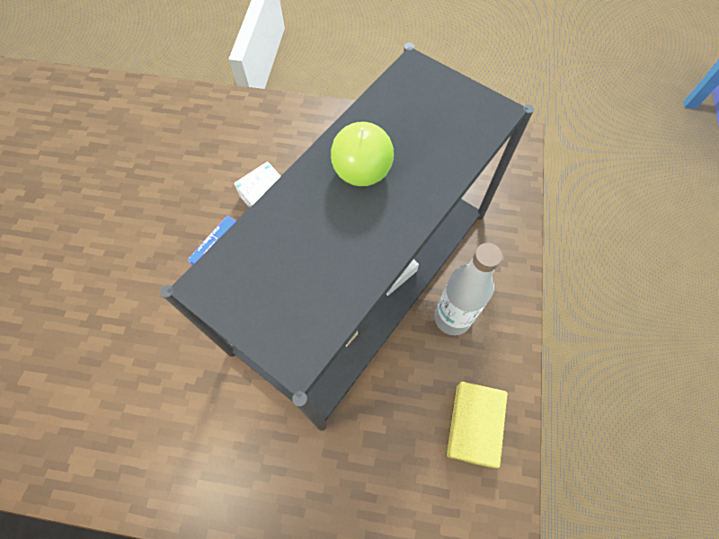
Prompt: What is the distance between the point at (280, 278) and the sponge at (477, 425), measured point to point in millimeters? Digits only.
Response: 355

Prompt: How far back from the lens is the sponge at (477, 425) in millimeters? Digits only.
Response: 640

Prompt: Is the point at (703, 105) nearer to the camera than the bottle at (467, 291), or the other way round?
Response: bottle at (467, 291)

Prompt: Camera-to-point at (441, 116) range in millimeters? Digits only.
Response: 574

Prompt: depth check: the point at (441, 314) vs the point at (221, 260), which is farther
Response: point at (441, 314)

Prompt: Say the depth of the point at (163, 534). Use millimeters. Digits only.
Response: 622

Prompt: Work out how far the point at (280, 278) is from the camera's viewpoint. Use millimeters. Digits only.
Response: 486

